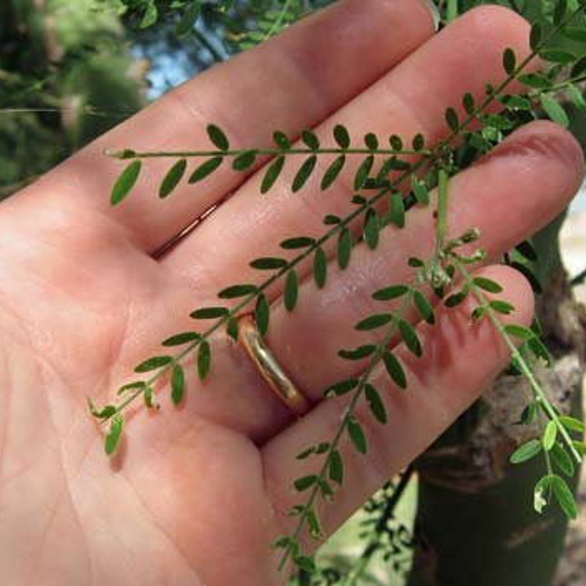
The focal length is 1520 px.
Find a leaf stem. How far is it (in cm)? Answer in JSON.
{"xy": [351, 414], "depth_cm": 24.2}
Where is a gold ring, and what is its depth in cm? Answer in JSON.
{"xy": [271, 367], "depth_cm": 28.0}
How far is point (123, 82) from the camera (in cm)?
39.2
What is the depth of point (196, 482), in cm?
28.9
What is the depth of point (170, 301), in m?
0.293
